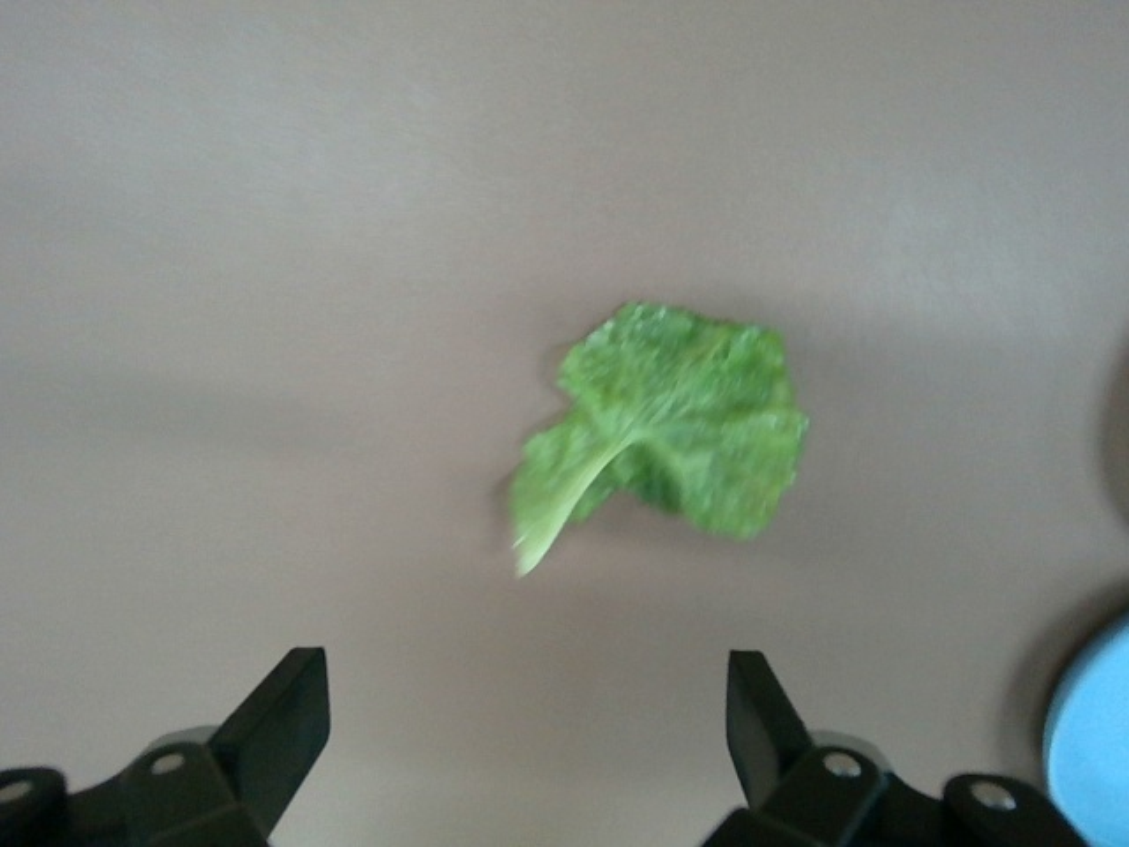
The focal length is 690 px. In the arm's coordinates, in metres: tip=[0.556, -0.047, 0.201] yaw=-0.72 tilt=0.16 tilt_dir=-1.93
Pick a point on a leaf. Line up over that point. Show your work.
Leaf: at (683, 419)
Where the gripper would land: (527, 456)
Error right in the picture ≈ 0.081 m
Error up in the picture ≈ 0.020 m
Picture right, in the arm's axes = (cos(yaw), sin(yaw)) = (cos(-0.72), sin(-0.72)) = (0.752, -0.659)
Picture up, in the arm's axes = (-sin(yaw), cos(yaw)) = (0.659, 0.752)
Move = error right × picture right + error up × picture up = 0.081 × (0.752, -0.659) + 0.020 × (0.659, 0.752) = (0.074, -0.038) m
Target = tip + move = (0.556, -0.047) + (0.074, -0.038) = (0.630, -0.085) m
Distance to move = √(0.074² + (-0.038)²) = 0.083 m
Lined up to begin with (within 0.02 m)? 0.083 ≥ 0.02, so no
